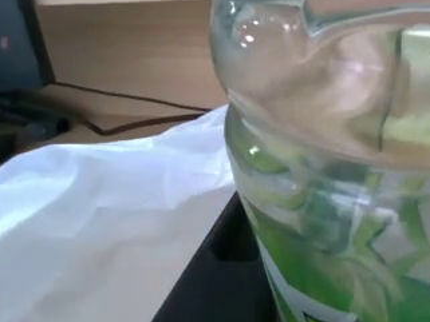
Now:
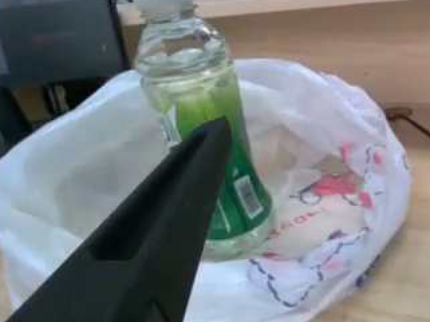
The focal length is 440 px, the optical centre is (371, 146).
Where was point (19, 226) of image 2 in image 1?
out of view
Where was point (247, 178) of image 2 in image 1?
out of view
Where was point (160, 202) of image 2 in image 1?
on the gripper
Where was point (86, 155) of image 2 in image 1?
out of view
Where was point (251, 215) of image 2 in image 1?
out of view
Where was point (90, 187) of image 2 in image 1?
out of view
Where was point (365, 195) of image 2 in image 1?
out of view
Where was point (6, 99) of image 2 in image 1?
out of view
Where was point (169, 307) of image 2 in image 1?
on the gripper
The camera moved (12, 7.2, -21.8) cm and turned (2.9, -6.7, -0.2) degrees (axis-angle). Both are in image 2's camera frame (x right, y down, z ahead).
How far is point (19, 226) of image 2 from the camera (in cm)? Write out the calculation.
Same point in image 1: out of view, so can't triangulate
Depth by eye ≈ 29.2 cm
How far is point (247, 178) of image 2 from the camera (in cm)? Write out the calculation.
Same point in image 1: out of view, so can't triangulate
Depth by eye ≈ 36.1 cm
